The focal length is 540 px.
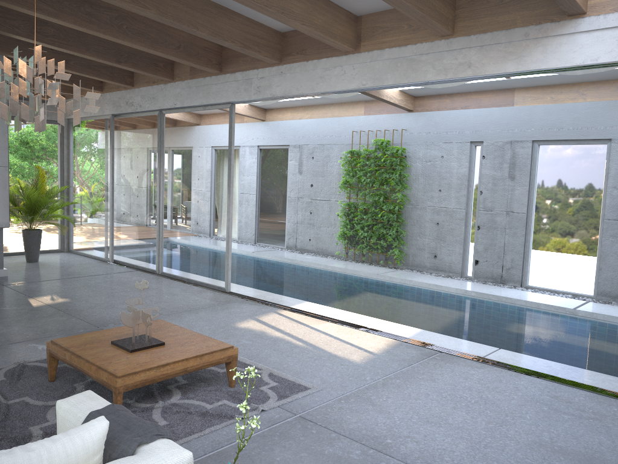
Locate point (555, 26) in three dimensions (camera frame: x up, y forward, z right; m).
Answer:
(1.74, 4.54, 2.09)

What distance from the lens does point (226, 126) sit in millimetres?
7735

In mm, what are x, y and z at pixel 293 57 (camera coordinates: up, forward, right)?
(2138, 6572, -189)

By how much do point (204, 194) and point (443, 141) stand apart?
4.62 meters

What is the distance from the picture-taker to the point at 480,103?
9.56 meters

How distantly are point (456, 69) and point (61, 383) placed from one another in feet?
14.7

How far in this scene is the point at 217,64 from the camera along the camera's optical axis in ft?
24.4

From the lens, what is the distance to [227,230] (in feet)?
25.7

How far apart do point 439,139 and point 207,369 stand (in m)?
6.93

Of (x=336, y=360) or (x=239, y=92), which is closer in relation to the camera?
(x=336, y=360)

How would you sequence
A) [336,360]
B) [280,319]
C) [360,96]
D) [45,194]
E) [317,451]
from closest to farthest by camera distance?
[317,451], [336,360], [280,319], [45,194], [360,96]

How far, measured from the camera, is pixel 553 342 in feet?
20.3

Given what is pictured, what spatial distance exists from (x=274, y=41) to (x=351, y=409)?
180 inches

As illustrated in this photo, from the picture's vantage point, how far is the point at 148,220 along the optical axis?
30.3 feet

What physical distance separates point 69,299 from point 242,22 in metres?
4.18

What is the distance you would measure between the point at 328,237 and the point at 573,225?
5.08 m

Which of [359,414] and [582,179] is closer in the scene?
[359,414]

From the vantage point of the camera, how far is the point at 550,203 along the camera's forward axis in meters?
8.80

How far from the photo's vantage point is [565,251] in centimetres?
868

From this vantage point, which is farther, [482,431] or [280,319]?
[280,319]

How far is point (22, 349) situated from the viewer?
16.5 ft

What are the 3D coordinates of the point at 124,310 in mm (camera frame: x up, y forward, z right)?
(-968, 6631, -2292)

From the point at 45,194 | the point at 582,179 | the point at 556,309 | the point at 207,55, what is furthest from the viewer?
the point at 45,194
